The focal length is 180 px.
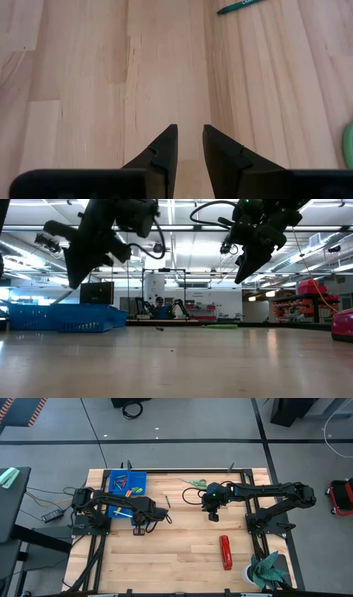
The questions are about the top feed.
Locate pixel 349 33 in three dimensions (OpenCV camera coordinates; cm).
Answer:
(24.2, -9.3, 24.6)

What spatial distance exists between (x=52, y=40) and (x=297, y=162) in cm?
37.0

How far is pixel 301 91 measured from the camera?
230 millimetres

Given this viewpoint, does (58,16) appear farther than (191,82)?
Yes

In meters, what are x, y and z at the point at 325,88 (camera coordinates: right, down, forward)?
(0.195, -0.016, 0.230)

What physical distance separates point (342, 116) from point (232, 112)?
0.445 ft

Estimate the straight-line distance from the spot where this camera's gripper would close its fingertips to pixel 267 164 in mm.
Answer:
52

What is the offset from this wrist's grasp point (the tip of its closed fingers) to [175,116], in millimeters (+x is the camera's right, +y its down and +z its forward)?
(-9, 2, 121)

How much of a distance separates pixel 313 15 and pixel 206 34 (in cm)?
15.6

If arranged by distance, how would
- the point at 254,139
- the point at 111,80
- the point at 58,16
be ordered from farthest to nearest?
the point at 58,16
the point at 111,80
the point at 254,139

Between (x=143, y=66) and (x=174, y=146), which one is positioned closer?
(x=174, y=146)

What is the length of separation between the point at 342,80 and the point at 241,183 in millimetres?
265

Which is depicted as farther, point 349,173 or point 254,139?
point 254,139

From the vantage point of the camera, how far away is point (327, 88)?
9.04 inches

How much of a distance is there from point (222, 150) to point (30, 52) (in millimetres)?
315

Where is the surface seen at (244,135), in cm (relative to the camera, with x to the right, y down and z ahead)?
(8.7, 4.3, 22.1)

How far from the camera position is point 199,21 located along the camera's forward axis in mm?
262

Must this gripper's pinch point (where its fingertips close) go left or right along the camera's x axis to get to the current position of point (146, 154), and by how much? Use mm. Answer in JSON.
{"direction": "left", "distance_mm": 21}

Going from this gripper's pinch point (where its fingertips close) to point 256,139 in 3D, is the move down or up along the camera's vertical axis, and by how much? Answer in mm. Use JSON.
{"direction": "down", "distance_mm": 29}

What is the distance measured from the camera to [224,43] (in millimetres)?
251

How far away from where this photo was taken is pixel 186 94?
0.777ft

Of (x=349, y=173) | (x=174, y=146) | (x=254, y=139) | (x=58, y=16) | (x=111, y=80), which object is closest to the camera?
(x=349, y=173)

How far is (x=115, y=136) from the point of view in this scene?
22.8 centimetres

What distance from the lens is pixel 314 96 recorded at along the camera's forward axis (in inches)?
8.96

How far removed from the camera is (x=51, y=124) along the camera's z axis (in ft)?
0.773

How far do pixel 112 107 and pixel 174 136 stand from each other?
17.1 centimetres

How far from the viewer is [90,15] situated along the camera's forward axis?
0.273m
